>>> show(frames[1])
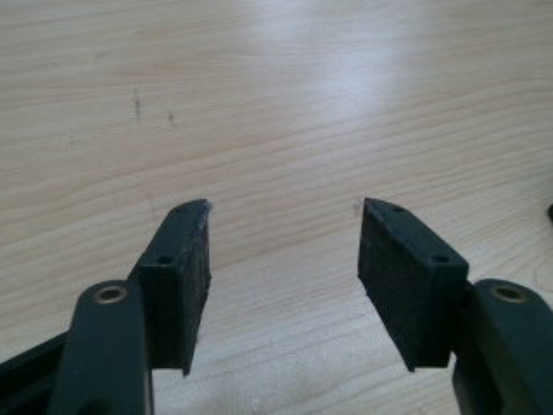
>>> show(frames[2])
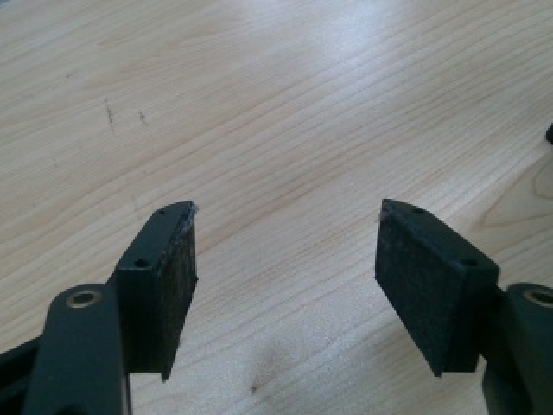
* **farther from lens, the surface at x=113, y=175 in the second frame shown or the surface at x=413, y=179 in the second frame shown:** the surface at x=113, y=175 in the second frame shown
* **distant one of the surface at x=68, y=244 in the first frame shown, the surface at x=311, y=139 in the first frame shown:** the surface at x=311, y=139 in the first frame shown
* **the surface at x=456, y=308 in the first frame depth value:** 75 millimetres
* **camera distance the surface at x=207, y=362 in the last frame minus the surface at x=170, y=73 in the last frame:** -114 millimetres
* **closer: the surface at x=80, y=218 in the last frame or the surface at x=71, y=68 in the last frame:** the surface at x=80, y=218 in the last frame
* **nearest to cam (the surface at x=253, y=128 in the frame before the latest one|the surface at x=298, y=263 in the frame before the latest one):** the surface at x=298, y=263 in the frame before the latest one
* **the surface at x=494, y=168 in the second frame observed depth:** 182 millimetres
